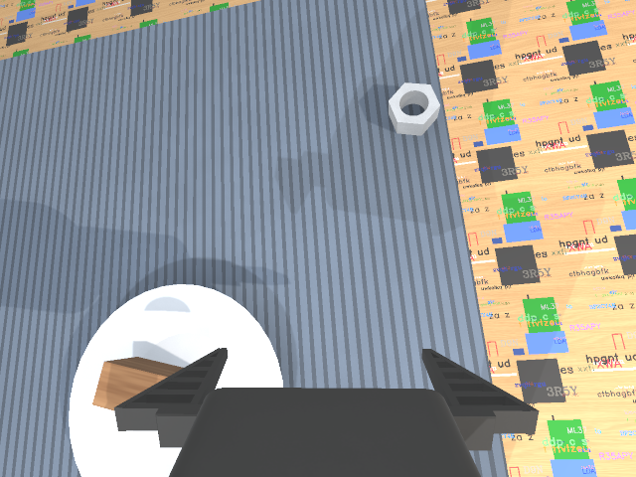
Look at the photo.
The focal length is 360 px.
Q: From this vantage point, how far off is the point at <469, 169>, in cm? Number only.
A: 93.2
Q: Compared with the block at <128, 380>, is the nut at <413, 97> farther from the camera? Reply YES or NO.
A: YES
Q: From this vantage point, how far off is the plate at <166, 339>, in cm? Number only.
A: 27.2
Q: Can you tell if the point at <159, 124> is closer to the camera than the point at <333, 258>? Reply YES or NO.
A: NO
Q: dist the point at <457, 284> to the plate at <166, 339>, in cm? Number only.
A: 21.5
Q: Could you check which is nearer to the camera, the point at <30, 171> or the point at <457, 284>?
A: point at <457, 284>
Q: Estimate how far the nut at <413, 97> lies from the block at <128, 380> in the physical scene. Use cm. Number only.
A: 28.0
